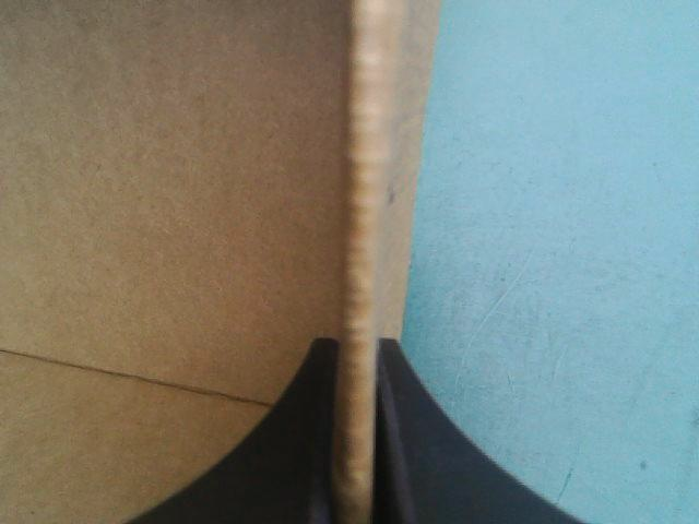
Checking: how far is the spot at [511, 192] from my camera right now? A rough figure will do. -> 34 cm
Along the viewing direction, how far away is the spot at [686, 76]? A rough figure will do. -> 35 cm
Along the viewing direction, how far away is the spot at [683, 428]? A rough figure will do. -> 28 cm
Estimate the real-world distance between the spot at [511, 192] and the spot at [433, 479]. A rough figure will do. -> 29 cm
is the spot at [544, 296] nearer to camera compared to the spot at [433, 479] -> nope
